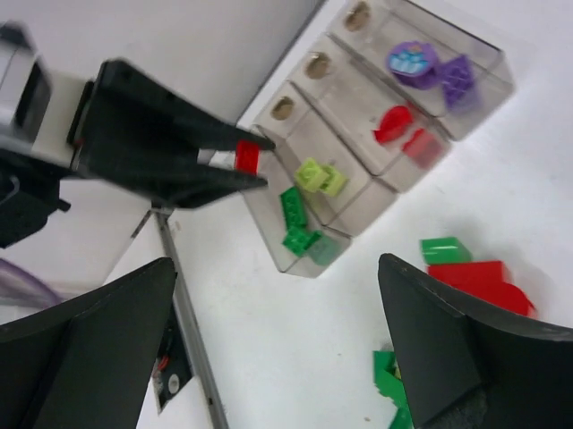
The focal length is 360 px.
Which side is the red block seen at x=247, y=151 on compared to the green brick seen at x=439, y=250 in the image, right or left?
left
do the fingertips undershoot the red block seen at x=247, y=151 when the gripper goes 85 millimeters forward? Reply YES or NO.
YES
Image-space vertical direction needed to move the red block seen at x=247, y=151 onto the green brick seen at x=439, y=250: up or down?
down
